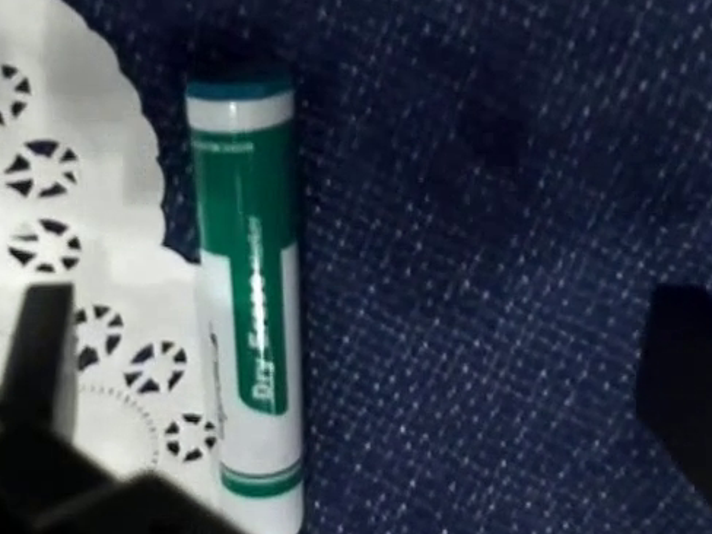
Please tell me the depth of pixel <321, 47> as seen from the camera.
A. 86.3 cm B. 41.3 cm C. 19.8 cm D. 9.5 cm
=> C
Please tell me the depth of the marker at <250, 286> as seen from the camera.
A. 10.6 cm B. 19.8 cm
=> B
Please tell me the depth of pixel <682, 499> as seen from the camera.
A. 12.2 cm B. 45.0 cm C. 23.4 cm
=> C
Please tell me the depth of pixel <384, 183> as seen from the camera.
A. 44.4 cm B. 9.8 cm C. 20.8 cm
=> C
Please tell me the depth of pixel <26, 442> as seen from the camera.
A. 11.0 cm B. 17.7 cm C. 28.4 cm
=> A
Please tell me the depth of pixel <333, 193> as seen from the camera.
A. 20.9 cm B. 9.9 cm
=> A
